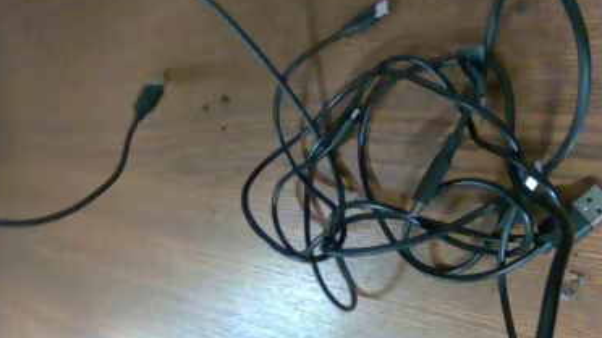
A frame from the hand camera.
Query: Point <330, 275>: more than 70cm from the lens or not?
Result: no
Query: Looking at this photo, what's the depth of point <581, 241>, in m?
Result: Roughly 0.213m from the viewpoint.
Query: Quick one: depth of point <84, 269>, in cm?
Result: Maybe 55.2cm.
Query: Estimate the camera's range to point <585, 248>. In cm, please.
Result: Around 21.3cm.
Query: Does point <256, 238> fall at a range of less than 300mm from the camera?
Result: no
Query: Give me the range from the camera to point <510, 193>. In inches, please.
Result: It's 9.0in away.
